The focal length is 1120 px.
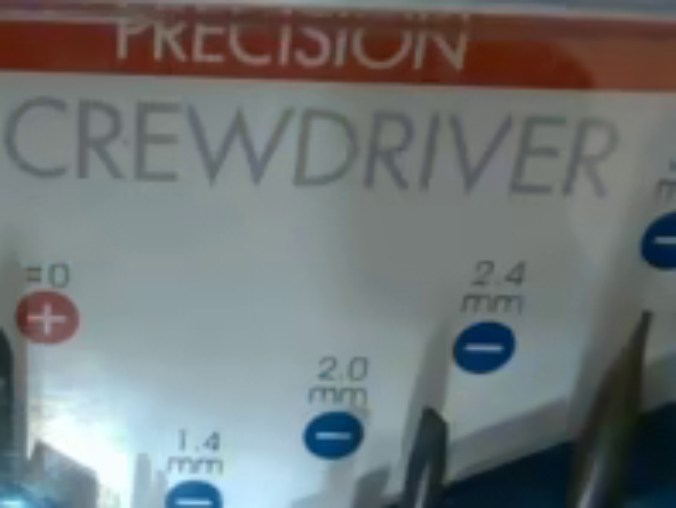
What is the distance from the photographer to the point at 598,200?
73 millimetres

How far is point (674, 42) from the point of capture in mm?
69

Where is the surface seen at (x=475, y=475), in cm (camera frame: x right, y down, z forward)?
(0.9, 1.6, 8.2)

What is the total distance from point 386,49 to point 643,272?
0.076ft

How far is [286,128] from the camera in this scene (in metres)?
0.068

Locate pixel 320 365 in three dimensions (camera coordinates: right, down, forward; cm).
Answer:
(-0.1, 0.8, 7.6)

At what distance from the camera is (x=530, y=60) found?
68 mm

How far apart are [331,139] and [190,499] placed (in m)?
0.028

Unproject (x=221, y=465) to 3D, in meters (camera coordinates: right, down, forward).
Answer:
(-0.008, 0.015, 0.078)

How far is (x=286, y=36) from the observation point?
65 millimetres

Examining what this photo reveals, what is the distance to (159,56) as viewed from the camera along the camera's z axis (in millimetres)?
64

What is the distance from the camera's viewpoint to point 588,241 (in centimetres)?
7.5

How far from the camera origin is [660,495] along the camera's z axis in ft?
0.266

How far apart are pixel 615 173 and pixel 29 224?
36 mm

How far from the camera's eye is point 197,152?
0.068m
